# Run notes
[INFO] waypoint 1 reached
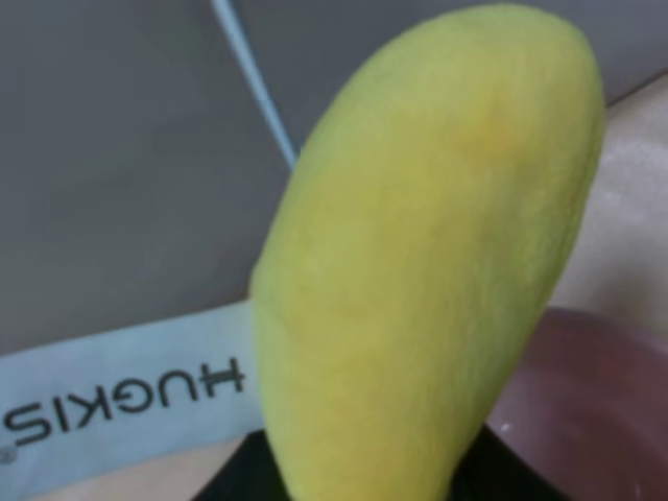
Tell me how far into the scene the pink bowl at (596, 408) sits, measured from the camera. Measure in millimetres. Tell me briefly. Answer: Roughly 253 mm from the viewpoint.
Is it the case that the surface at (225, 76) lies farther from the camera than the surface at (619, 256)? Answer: no
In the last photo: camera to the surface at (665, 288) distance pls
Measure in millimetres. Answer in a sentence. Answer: Its depth is about 273 mm.
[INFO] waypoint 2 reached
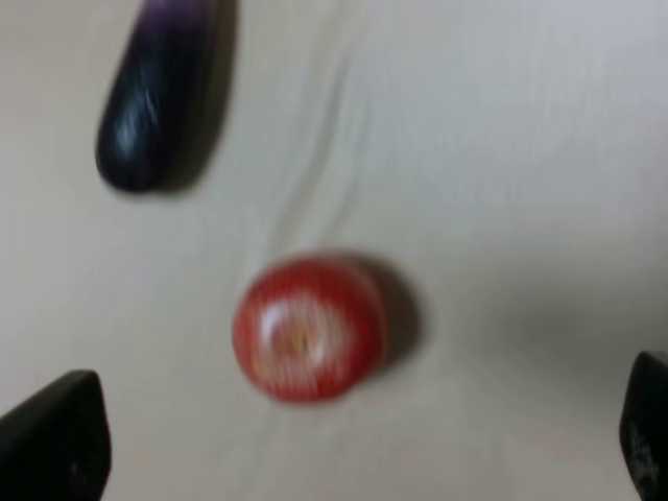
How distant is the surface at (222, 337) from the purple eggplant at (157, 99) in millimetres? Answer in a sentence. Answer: I'd say 132 mm.
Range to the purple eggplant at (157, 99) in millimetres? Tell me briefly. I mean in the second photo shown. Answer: Somewhere near 311 mm.
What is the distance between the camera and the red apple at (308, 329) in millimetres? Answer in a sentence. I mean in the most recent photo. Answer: It's 274 mm away.
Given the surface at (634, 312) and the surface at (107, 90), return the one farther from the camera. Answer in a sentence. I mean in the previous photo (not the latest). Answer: The surface at (634, 312), it's more distant.
